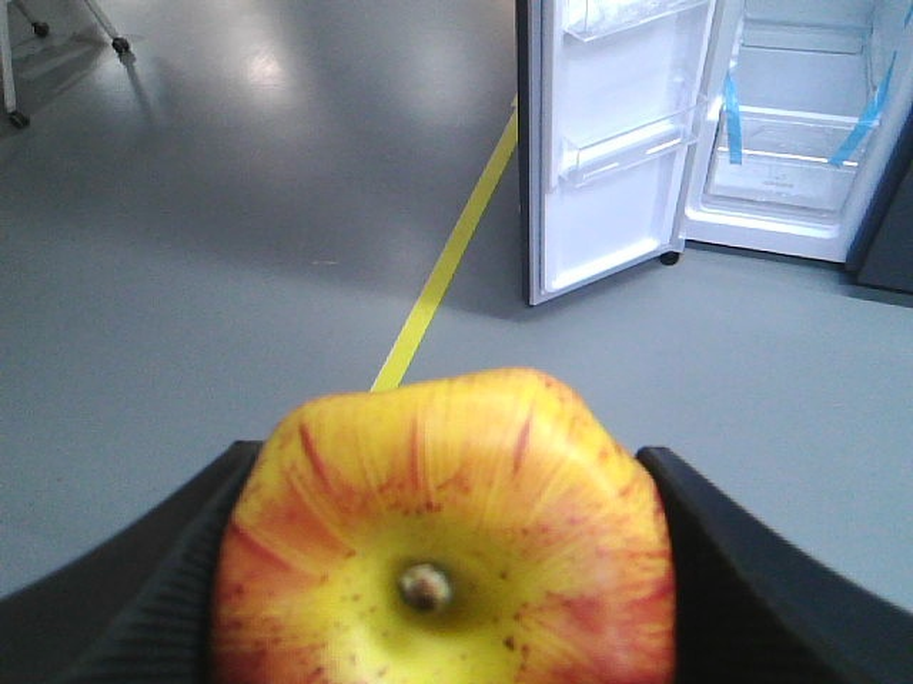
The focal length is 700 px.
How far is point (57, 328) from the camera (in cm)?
173.2
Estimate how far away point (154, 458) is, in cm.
144.7
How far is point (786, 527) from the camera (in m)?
1.222
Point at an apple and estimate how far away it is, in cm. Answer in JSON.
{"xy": [454, 530], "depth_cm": 8.9}
